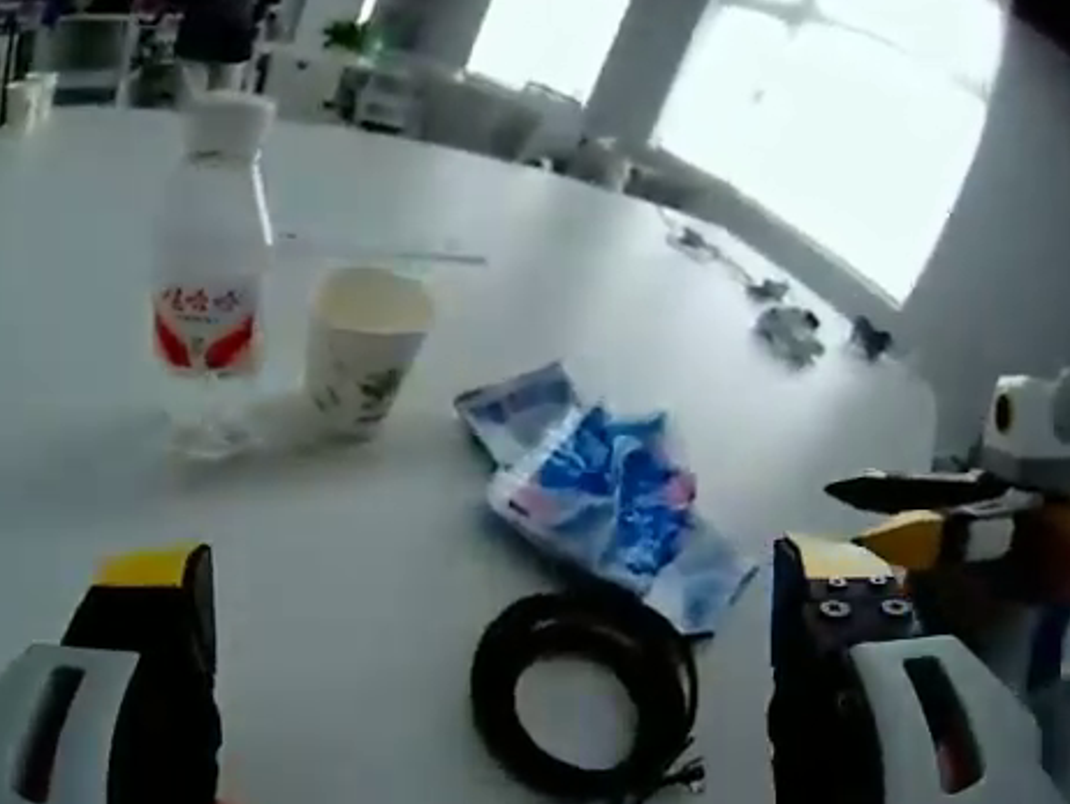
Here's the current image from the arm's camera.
(1) the spot where the paper cup seen at (371,313) is: what camera-relative move (left/right, up/down, forward/back) gets the bottle seen at (211,265) there?
Solution: right by 0.042 metres / down by 0.014 metres / forward by 0.111 metres
(2) Is the paper cup narrow enough relative to a 0.03 metres gripper opening?
Solution: no
